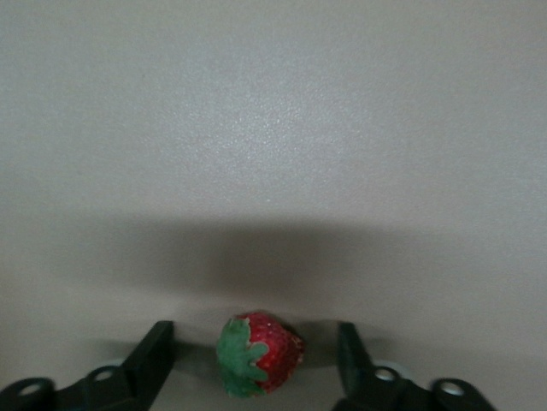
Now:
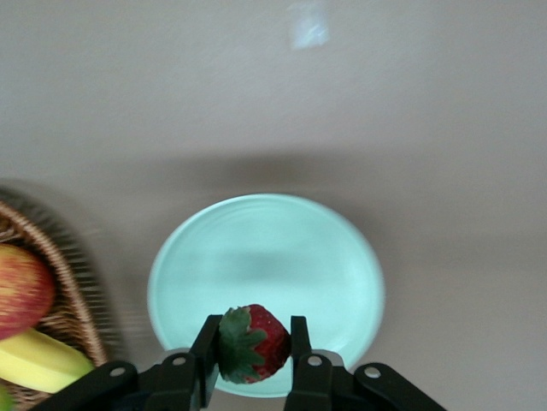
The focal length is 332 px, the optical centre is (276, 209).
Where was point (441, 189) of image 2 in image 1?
[92, 255]
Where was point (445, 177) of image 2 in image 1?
[101, 233]
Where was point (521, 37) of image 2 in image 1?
[241, 0]
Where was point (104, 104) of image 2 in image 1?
out of view
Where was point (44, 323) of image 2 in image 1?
out of view
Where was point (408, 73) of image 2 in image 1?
[35, 22]
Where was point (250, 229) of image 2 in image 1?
out of view
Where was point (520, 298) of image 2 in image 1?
out of view
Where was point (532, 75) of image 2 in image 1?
[263, 70]
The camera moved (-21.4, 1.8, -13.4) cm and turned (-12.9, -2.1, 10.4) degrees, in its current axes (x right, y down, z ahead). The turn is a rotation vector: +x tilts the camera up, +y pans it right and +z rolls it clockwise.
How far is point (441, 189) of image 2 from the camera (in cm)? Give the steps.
In image 1: (92, 255)
Lens distortion: small
With the camera's turn undone = (92, 255) rotated by (12.9, 2.1, -10.4) degrees = (115, 210)
Parallax in x = 115 - 441 = -326 px
Pixels from centre = 115 - 276 = -161 px
Depth = (focal length × move right - pixels from centre × move ahead) / parallax = (332 × (-21.4) - (-161) × (-13.4)) / (-326) = (-7104.8 - 2157.4) / (-326) = -9262.2 / (-326) = 28.4 cm
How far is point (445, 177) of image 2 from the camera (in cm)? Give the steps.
In image 1: (101, 233)
Lens distortion: small
With the camera's turn undone = (101, 233) rotated by (12.9, 2.1, -10.4) degrees = (117, 188)
Parallax in x = 117 - 445 = -328 px
Pixels from centre = 117 - 276 = -159 px
Depth = (focal length × move right - pixels from centre × move ahead) / parallax = (332 × (-21.4) - (-159) × (-13.4)) / (-328) = (-7104.8 - 2130.6) / (-328) = -9235.4 / (-328) = 28.2 cm
